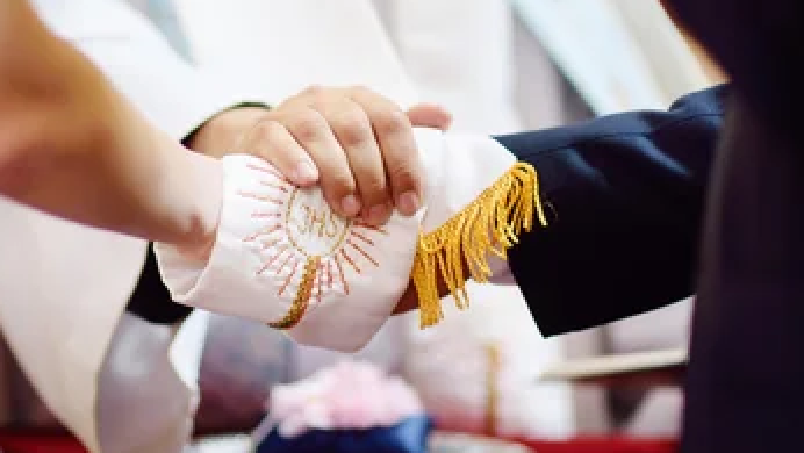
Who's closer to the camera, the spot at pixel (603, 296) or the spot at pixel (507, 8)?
The spot at pixel (603, 296)
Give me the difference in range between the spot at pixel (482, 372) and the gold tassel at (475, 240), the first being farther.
0.65 m
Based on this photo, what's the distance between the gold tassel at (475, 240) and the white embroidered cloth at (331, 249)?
0.08 m
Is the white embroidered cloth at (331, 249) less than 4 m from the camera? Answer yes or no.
Yes
